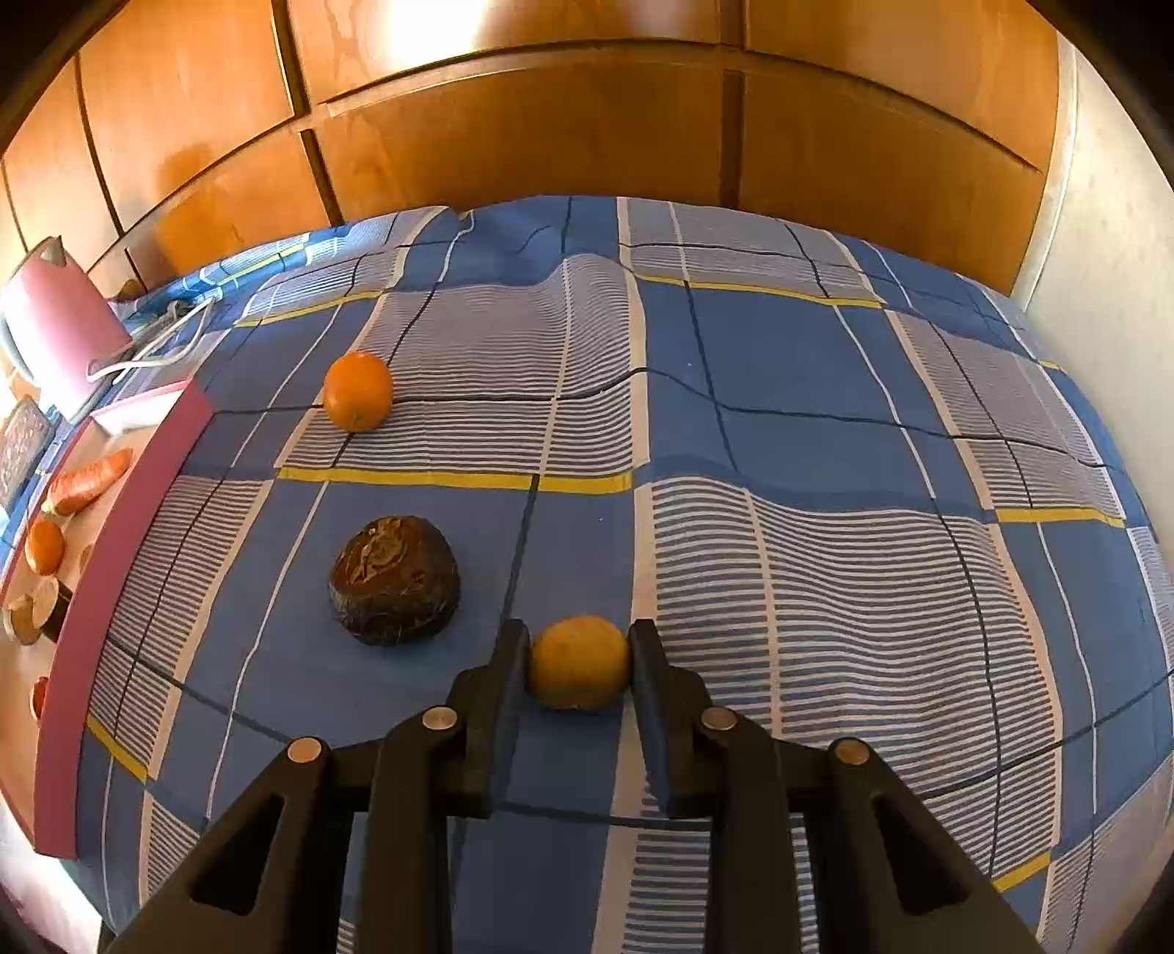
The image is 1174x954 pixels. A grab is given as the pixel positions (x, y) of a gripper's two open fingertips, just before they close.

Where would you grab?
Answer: [[326, 653], [472, 525]]

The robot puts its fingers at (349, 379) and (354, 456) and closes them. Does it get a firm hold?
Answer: Yes

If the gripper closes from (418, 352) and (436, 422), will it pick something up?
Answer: No

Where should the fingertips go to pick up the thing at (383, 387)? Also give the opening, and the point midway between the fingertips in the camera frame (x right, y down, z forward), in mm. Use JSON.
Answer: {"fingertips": [[314, 437], [417, 380]], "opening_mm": 56, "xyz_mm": [-98, -48, 188]}

